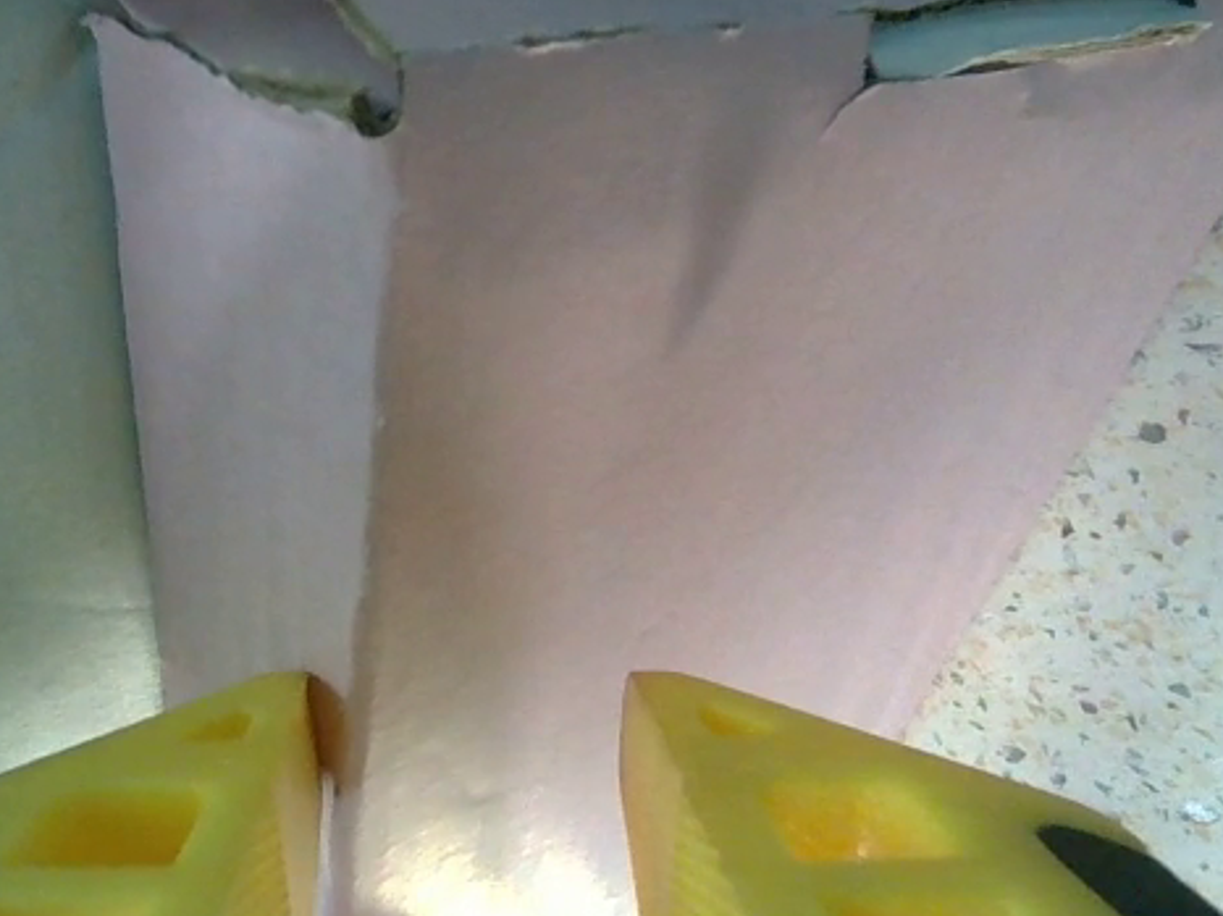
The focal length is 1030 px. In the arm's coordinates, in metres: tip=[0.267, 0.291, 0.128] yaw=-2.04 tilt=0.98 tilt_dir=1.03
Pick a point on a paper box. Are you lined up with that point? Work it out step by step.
Paper box: pixel (649, 250)
Where the gripper would land if it went straight down: (487, 723)
Error right in the image ≈ 0.006 m
Error up in the image ≈ 0.044 m
Image right, in the arm's axes = (cos(yaw), sin(yaw)) = (cos(-2.04), sin(-2.04)) = (-0.452, -0.892)
Image up, in the arm's axes = (-sin(yaw), cos(yaw)) = (0.892, -0.452)
Move = error right × image right + error up × image up = 0.006 × (-0.452, -0.892) + 0.044 × (0.892, -0.452) = (0.037, -0.025) m
Goal = tip + move = (0.267, 0.291) + (0.037, -0.025) = (0.304, 0.266) m
Distance to move = √(0.037² + (-0.025)²) = 0.045 m
Lined up (within 0.02 m)? 0.045 ≥ 0.02, so no
